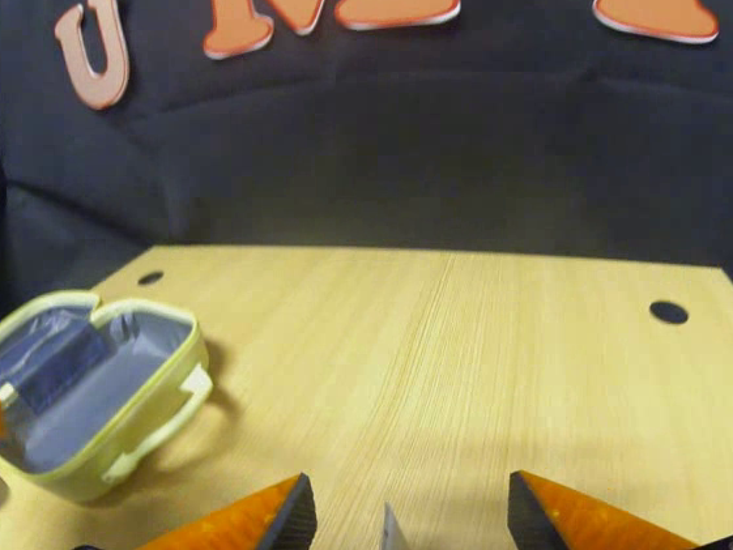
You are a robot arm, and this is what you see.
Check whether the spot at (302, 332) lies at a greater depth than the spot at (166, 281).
nope
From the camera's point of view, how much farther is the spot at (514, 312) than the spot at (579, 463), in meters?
approximately 0.208 meters
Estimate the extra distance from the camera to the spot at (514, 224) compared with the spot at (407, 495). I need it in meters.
approximately 0.296 meters
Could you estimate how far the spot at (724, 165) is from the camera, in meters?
approximately 0.395 meters
